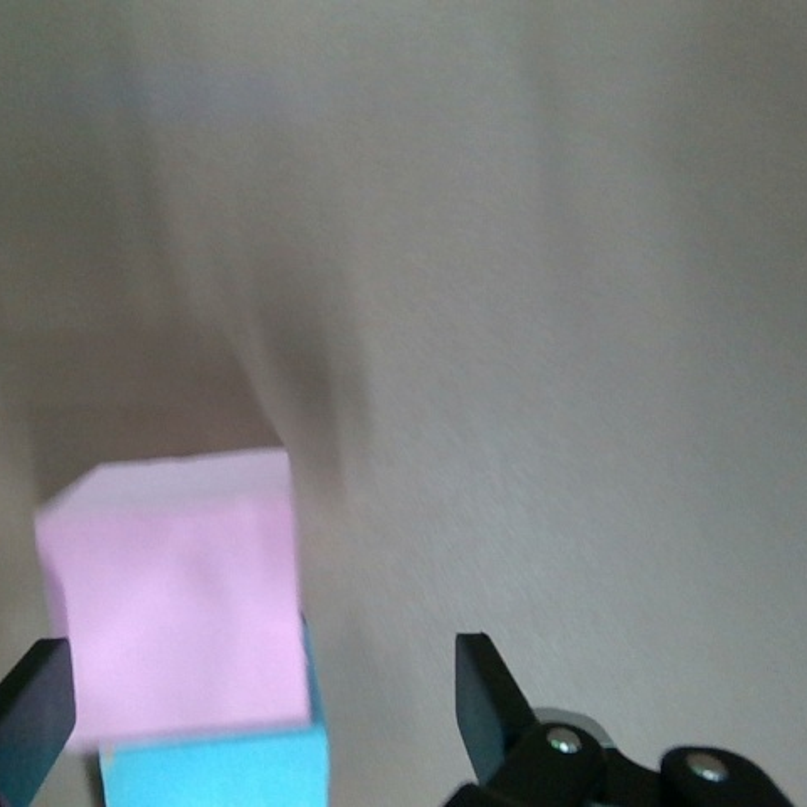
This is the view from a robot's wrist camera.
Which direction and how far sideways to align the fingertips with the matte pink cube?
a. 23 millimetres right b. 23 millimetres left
b
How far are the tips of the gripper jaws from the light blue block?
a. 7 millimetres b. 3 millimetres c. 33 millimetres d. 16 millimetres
c
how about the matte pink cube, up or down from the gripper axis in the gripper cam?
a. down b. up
b
